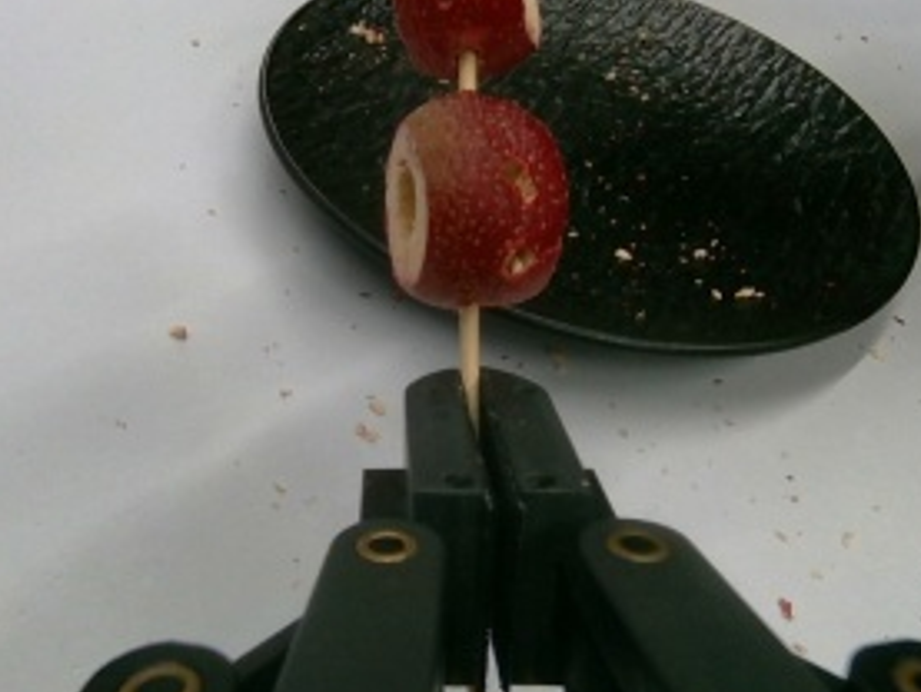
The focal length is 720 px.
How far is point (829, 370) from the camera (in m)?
0.203
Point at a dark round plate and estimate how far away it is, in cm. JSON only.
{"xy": [746, 231], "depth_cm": 22.1}
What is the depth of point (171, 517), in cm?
15.2
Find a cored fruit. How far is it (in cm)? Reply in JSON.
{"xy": [477, 174], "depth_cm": 8.1}
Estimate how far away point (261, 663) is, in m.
0.064
